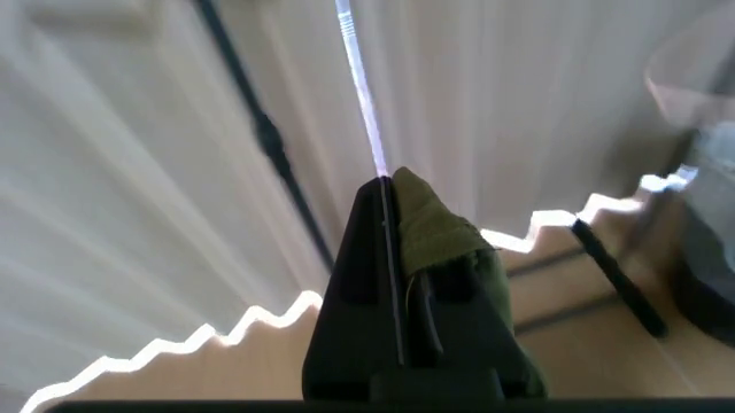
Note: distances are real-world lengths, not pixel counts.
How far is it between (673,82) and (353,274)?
3.763 ft

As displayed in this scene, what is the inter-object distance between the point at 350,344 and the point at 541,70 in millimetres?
829

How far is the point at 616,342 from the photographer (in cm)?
98.6

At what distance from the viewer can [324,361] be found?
0.07 metres

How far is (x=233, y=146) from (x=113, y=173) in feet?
0.85

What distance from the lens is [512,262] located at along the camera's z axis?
1.19 m

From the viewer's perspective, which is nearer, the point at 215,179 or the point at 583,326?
the point at 215,179

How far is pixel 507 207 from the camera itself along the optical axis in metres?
1.12

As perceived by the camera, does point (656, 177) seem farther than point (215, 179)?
Yes

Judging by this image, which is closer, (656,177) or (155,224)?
(155,224)

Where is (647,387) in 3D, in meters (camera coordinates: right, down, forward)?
(0.695, 0.454, 0.912)

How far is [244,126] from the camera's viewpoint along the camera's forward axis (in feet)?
2.17

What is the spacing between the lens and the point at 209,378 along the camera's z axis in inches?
46.61

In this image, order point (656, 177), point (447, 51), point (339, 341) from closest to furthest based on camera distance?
1. point (339, 341)
2. point (447, 51)
3. point (656, 177)

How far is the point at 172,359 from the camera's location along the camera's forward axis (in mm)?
1249

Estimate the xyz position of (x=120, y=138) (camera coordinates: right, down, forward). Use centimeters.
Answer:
(-41.0, -10.8, 64.2)

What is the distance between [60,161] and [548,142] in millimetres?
1030

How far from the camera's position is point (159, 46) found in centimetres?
56.5

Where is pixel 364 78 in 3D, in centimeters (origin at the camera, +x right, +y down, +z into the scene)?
(0.4, -21.3, 65.3)

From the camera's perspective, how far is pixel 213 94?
607mm

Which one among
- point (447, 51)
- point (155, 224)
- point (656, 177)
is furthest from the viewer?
point (656, 177)

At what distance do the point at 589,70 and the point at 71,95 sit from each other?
100.0 cm

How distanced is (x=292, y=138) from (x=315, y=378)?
72.6 centimetres
